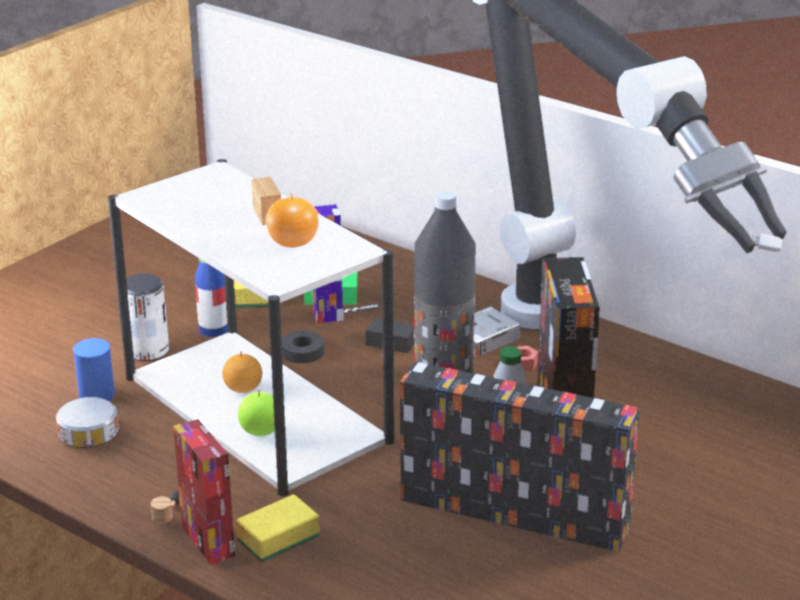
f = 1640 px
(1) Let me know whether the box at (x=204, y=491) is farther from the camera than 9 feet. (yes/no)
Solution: no
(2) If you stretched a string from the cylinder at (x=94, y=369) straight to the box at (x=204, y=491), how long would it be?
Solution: 1.4 feet
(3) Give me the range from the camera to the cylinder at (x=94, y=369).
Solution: 7.8 feet
